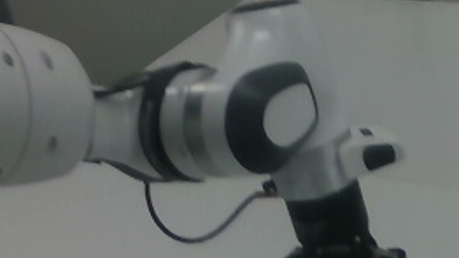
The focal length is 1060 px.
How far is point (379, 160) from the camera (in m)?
1.01
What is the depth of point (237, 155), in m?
0.88
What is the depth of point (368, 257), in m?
1.04
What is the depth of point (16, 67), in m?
0.67
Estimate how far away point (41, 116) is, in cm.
68.5
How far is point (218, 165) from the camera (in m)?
0.90
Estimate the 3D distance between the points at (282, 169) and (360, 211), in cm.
9.1
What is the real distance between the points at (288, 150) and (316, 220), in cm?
11.4
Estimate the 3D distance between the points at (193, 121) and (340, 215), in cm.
18.7
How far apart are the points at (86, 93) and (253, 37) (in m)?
0.23
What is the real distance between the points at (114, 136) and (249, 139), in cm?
12.2
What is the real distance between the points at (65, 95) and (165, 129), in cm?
20.4
